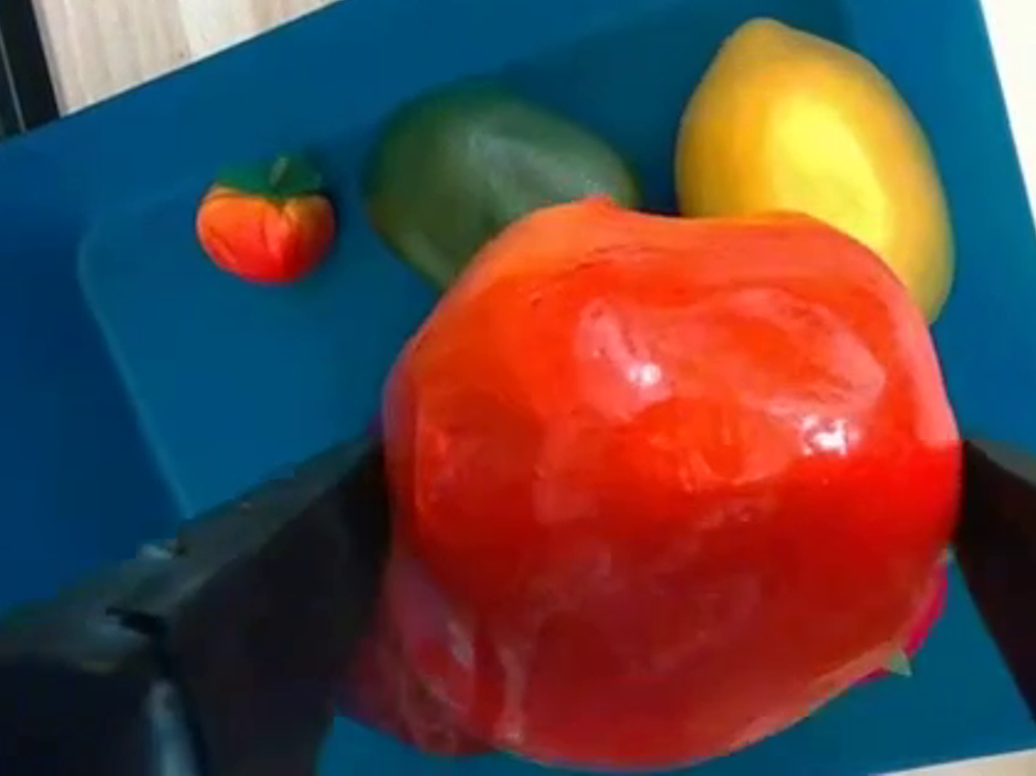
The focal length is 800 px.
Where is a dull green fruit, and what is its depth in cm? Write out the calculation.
Pixel: (480, 169)
Opposite edges: (371, 219), (582, 127)
Apparent span = √((582 − 371)² + (219 − 127)²) = 230 px
Physical span ≈ 5.4 cm
Depth = focal length × physical span / apparent span = 800 × 5.4 / 230 = 18.8 cm
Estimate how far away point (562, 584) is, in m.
0.089
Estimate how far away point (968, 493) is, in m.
0.102
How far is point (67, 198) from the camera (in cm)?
21.1
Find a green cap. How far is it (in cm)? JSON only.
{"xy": [270, 176], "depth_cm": 20.4}
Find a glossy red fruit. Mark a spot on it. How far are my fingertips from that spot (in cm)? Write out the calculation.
Where the fingertips would meet: pixel (688, 468), depth ≈ 10.9 cm
Glossy red fruit: pixel (671, 480), depth ≈ 8.4 cm
Ahead = object depth − fingertip depth = 8.4 − 10.9 = -2.5 cm
Right of the fingertips ≈ -0.4 cm
Down from the fingertips ≈ -0.3 cm
Total distance = √(ahead² + right² + down²) = √((-2.5)² + (-0.4)² + (-0.3)²) = 2.5 cm
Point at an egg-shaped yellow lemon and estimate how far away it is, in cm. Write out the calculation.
Pixel: (814, 147)
Opposite edges: (690, 98), (944, 207)
Apparent span = √((944 − 690)² + (207 − 98)²) = 276 px
Physical span ≈ 5.8 cm
Depth = focal length × physical span / apparent span = 800 × 5.8 / 276 = 16.8 cm
